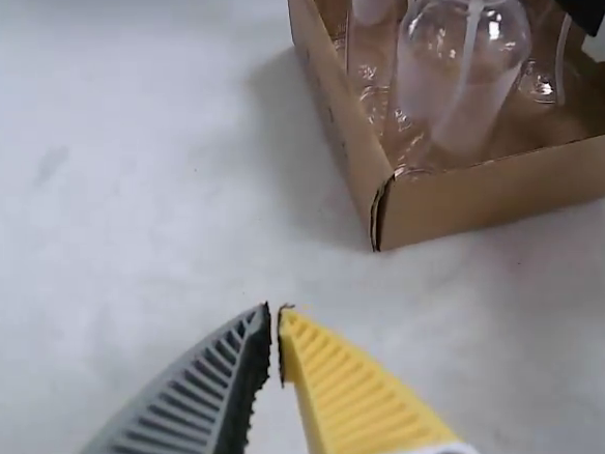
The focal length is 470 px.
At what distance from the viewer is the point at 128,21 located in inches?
13.24

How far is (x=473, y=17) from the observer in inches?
5.46

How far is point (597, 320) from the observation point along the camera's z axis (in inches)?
7.70

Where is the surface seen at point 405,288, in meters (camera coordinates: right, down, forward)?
(0.046, 0.028, 0.208)

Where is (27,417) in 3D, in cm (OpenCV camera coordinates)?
(-10.8, 7.5, 18.4)

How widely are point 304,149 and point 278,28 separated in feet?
0.378

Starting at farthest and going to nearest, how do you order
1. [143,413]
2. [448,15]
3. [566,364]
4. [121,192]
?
1. [121,192]
2. [566,364]
3. [448,15]
4. [143,413]

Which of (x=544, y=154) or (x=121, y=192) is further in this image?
(x=121, y=192)

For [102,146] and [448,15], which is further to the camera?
[102,146]

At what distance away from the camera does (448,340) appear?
0.637 ft

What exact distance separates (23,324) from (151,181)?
0.297 feet

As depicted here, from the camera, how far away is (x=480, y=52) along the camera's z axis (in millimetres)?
148

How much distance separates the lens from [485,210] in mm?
207

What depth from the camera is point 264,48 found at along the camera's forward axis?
1.020 ft

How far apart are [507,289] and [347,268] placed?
7.0cm

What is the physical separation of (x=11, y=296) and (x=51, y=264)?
0.021m

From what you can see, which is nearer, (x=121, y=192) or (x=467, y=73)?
(x=467, y=73)

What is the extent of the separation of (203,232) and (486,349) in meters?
0.138

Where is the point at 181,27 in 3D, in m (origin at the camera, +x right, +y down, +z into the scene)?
(-0.084, -0.139, 0.329)

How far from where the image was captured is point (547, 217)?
224mm

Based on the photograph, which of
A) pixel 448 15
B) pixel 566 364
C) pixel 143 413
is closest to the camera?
pixel 143 413

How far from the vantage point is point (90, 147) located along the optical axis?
26.7 centimetres

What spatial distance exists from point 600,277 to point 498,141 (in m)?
0.084
